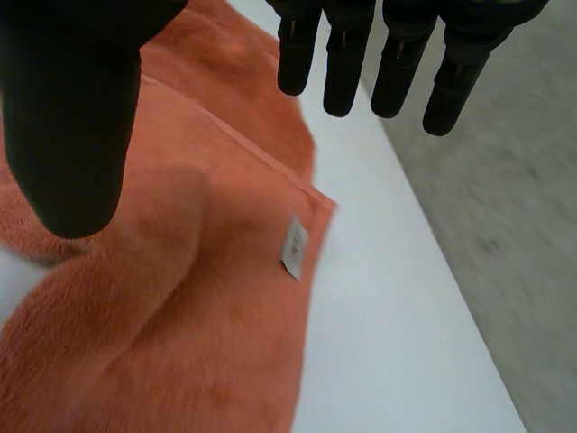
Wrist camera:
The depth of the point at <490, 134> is 53.9 cm.
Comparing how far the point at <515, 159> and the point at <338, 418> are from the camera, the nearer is the point at <338, 418>.
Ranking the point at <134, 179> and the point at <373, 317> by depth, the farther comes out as the point at <373, 317>.
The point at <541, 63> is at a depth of 49.5 cm.
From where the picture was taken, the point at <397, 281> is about 43.9 cm away.
